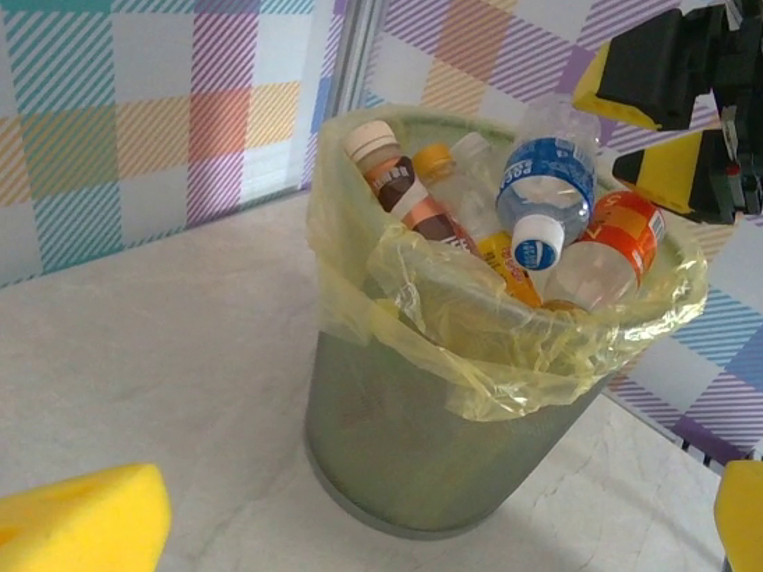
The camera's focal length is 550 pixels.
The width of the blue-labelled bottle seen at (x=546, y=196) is 5.7cm.
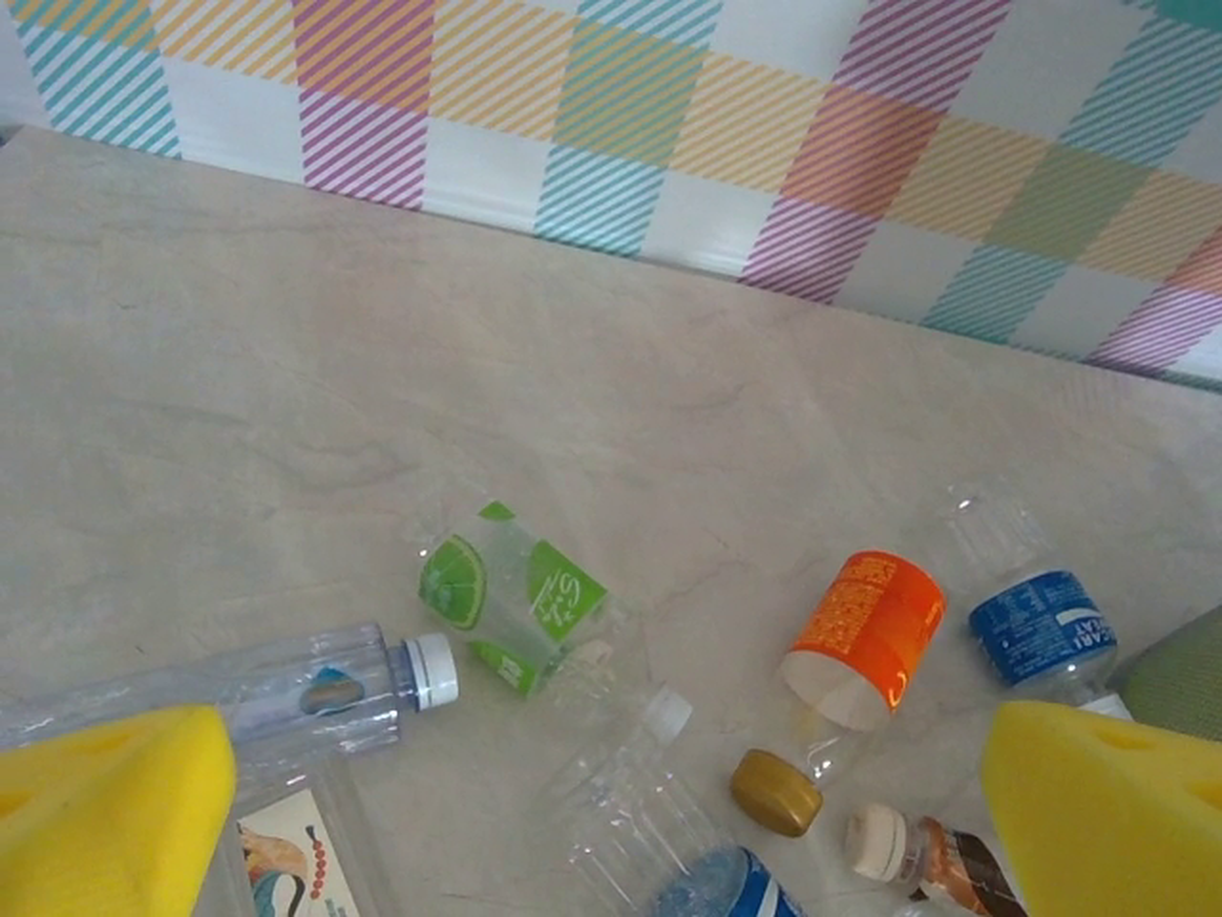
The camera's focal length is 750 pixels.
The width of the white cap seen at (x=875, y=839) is 2.6cm.
